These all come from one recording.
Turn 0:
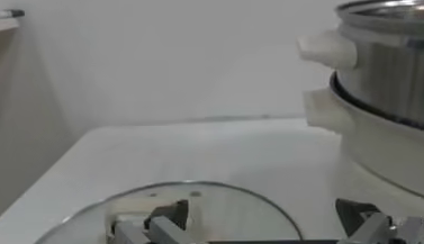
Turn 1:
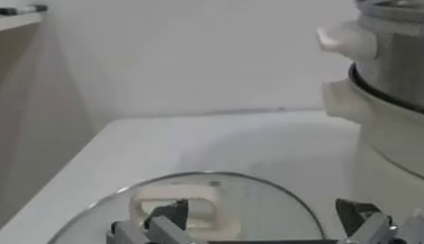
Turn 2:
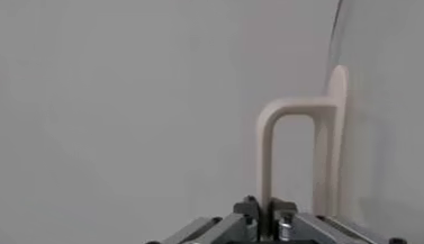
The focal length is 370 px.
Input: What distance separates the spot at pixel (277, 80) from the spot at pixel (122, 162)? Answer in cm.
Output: 29.1 cm
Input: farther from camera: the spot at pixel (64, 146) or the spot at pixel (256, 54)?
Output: the spot at pixel (64, 146)
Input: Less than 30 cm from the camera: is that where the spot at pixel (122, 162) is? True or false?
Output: false
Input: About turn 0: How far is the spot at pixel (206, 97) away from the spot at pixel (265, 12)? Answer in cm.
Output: 18.6 cm
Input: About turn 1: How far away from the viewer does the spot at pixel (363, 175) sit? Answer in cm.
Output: 35.7 cm
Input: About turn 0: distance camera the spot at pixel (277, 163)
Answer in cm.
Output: 52.8 cm
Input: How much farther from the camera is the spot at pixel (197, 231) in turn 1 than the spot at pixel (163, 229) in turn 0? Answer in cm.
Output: 17.1 cm
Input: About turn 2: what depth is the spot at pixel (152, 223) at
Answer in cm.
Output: 66.4 cm
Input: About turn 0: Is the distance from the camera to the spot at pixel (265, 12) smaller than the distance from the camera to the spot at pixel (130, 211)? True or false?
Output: false
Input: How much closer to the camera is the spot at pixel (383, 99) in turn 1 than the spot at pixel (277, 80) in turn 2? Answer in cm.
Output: 26.6 cm
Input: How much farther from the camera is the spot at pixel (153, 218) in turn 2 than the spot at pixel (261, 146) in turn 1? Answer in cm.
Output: 9.2 cm
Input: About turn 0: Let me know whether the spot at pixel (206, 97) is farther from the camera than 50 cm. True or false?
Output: true
